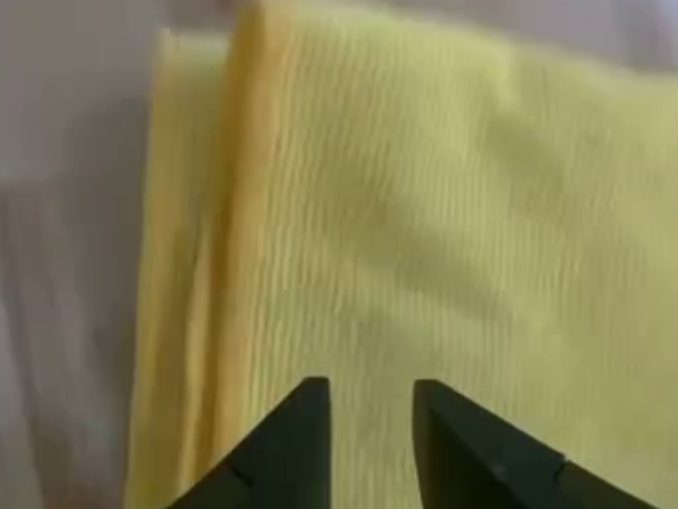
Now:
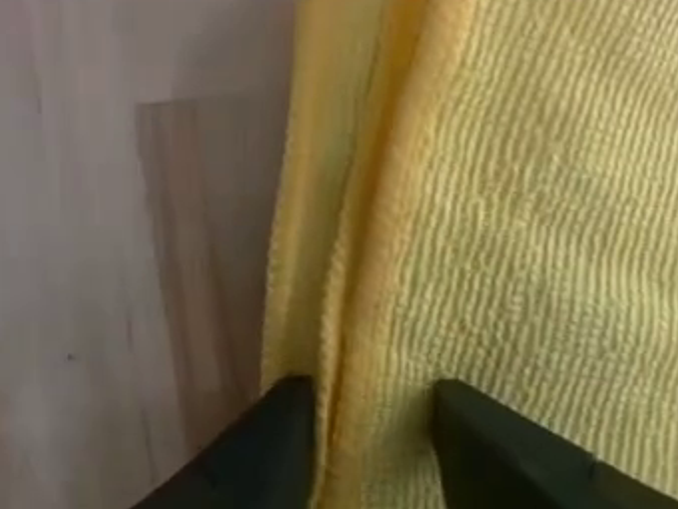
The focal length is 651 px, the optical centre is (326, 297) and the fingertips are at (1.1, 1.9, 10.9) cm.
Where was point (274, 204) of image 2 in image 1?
[138, 265]
